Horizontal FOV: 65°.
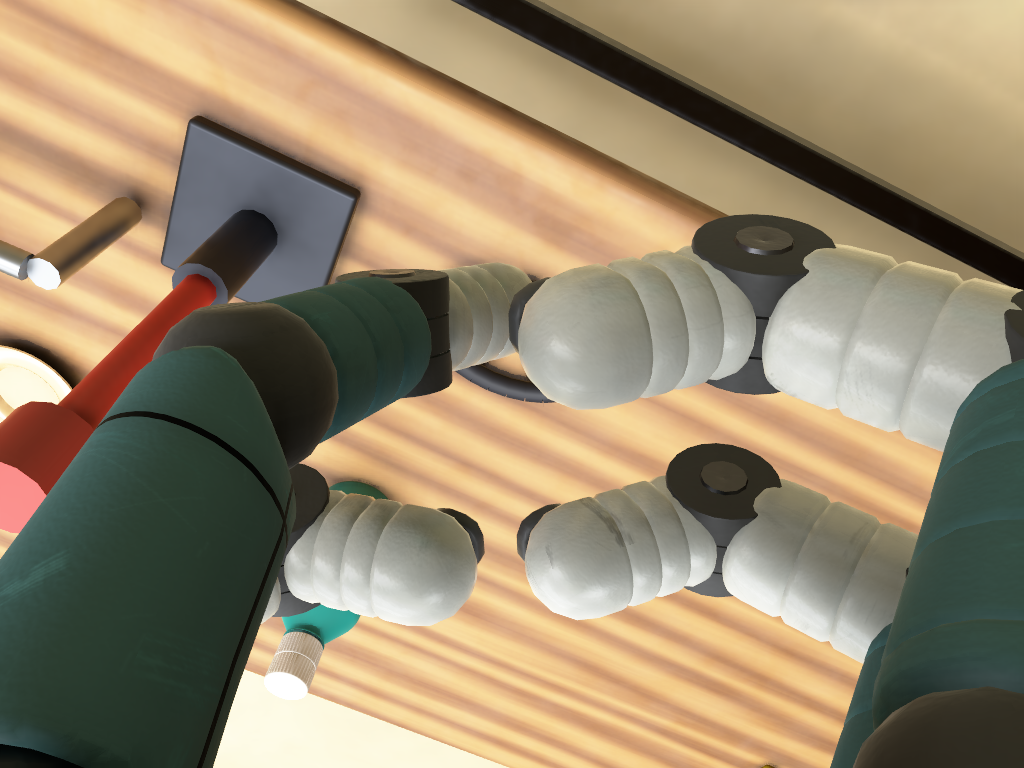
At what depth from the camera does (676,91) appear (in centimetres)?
111.1

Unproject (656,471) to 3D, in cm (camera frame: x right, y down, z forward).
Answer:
(11.9, 7.2, 66.2)

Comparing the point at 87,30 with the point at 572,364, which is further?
the point at 87,30

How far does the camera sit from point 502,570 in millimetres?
752

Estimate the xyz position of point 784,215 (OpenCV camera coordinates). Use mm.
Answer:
(475, -294, 1396)

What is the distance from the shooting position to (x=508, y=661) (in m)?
0.828

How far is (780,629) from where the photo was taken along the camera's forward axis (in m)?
0.750

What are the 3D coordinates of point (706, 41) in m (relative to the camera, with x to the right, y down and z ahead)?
(0.305, -0.536, 1.254)

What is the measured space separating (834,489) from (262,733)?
242.0 cm

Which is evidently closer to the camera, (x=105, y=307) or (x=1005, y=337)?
(x=1005, y=337)

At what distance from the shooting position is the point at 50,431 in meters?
0.350

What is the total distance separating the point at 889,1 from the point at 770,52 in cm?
17.6

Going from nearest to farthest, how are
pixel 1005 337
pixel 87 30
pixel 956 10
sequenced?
pixel 1005 337 < pixel 87 30 < pixel 956 10

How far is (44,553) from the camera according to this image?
5.5cm

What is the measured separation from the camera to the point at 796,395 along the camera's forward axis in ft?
0.300

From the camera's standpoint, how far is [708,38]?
1.252 metres

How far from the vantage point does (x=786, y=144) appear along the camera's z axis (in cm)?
113.3

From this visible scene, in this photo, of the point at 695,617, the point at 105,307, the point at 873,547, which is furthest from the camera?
the point at 695,617

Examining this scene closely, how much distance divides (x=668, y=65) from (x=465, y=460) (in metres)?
0.880

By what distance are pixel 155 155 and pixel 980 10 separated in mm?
1196

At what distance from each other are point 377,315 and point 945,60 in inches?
55.37

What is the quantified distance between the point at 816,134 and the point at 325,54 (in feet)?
3.398

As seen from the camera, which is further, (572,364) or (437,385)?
(437,385)
